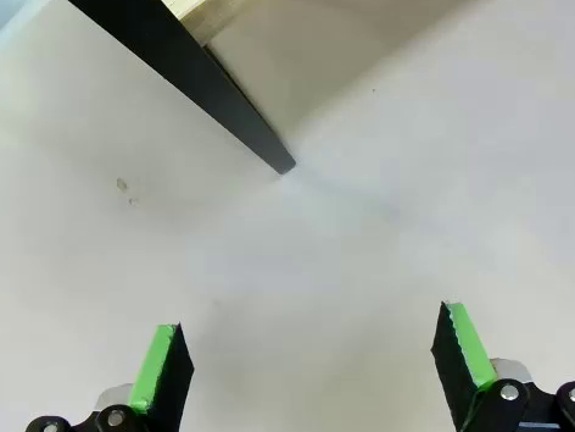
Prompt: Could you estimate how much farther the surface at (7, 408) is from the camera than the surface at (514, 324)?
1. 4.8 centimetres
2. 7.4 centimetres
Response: 1

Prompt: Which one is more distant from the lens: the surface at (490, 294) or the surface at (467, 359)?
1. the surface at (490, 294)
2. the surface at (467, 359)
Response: 1

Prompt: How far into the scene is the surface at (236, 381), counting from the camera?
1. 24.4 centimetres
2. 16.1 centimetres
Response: 1

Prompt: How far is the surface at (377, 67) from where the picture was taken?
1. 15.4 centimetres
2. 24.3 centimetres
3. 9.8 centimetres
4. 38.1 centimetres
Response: 2

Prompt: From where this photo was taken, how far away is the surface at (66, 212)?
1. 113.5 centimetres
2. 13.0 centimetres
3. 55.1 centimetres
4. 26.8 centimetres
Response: 4

